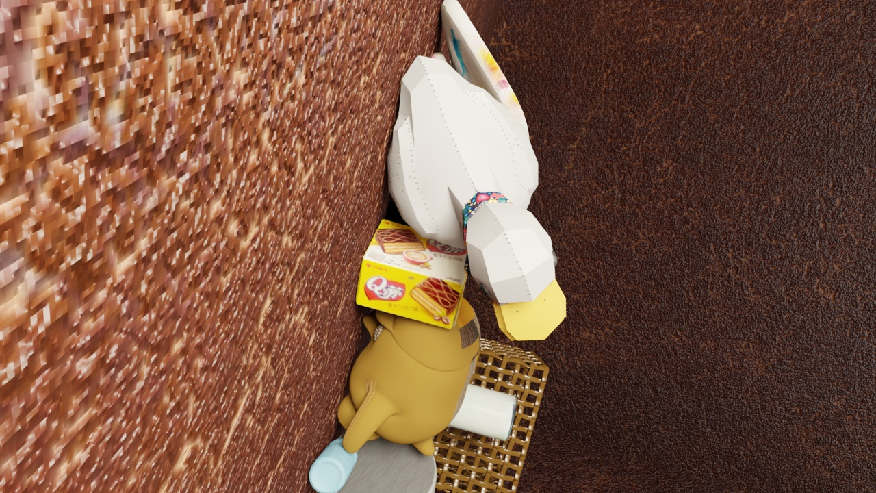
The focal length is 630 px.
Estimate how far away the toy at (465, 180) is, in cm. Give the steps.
Endpoints: (397, 115), (565, 307)
True span ≈ 23.4 cm
Span in the image = √((565 − 397)² + (307 − 115)²) = 255 px
Depth = focal length × true span / span in the image = 630 × 23.4 / 255 = 57.8 cm
